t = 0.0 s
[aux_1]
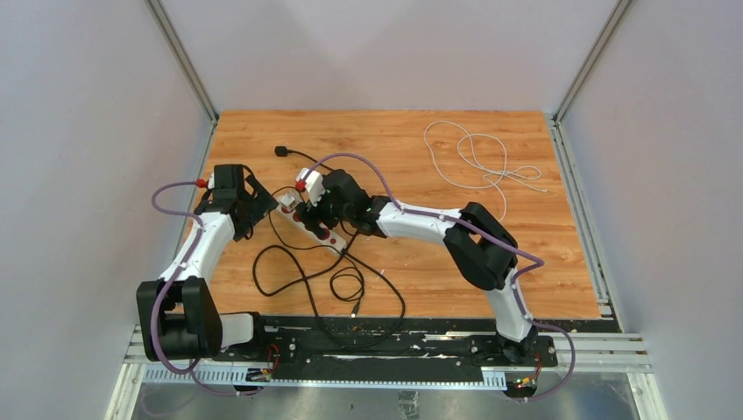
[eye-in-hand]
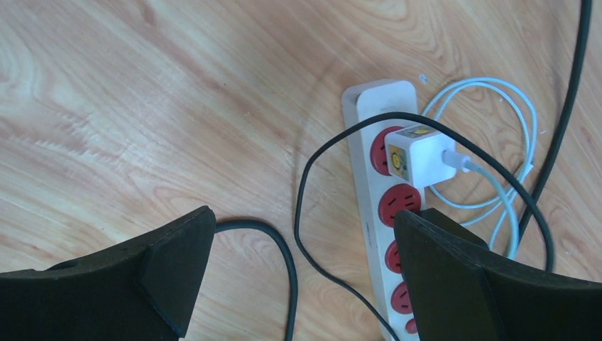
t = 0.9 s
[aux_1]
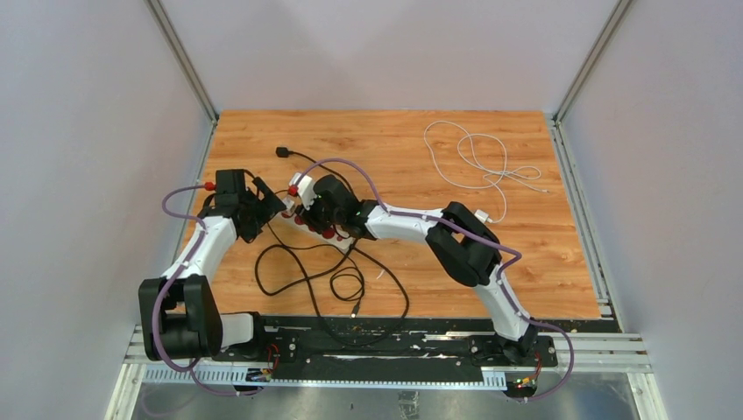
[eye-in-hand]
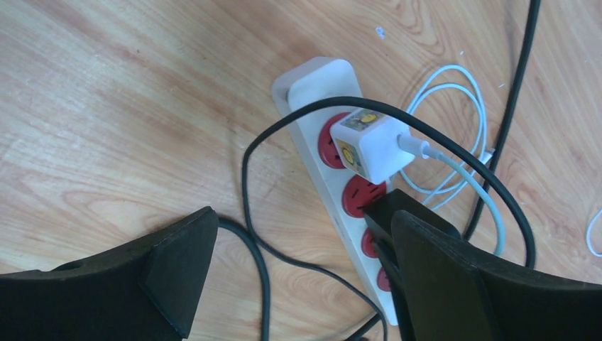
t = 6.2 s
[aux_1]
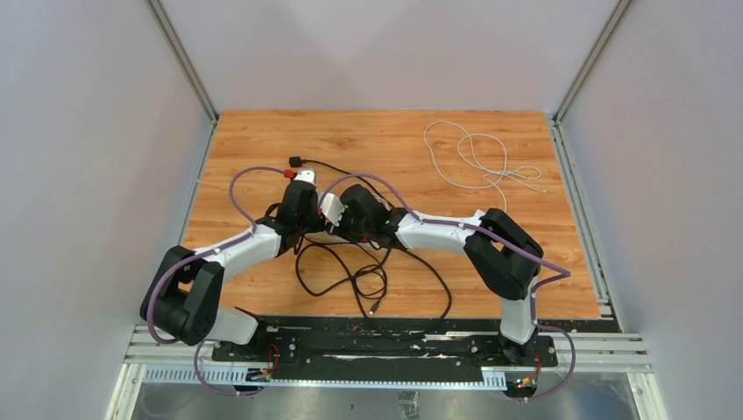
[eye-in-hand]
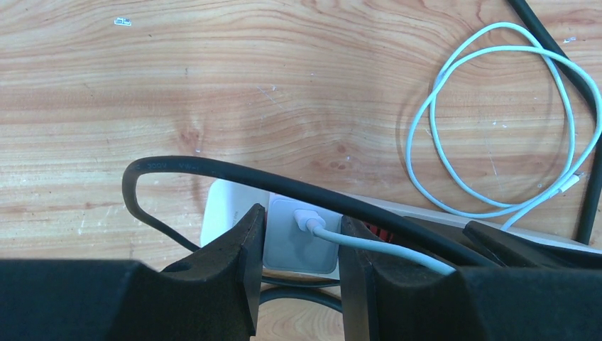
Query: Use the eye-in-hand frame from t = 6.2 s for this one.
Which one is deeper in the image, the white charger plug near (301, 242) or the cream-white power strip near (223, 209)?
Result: the cream-white power strip
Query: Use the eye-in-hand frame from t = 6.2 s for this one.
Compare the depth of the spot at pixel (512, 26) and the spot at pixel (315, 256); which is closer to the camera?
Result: the spot at pixel (315, 256)
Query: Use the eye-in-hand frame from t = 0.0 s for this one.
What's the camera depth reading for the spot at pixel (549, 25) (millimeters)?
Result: 259 millimeters
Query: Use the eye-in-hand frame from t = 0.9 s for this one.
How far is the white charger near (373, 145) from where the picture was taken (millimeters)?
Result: 161 millimeters
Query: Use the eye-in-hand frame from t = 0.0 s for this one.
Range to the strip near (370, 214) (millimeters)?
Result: 240 millimeters
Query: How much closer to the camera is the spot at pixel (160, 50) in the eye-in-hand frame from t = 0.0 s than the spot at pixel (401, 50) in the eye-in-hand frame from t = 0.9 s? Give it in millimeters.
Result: 31 millimeters
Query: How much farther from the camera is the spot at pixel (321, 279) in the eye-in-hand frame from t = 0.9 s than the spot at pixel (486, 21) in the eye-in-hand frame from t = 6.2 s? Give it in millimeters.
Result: 67 millimeters
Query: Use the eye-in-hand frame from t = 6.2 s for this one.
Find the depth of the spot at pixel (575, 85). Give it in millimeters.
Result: 212 millimeters
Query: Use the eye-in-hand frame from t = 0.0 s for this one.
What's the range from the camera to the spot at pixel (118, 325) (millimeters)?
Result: 74 millimeters
